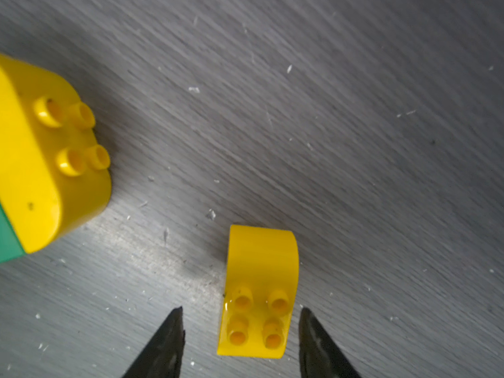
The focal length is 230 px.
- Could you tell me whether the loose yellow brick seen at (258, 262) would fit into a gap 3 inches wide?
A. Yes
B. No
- A
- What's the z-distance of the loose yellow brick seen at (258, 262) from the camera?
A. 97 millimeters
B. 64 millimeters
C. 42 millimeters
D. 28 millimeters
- A
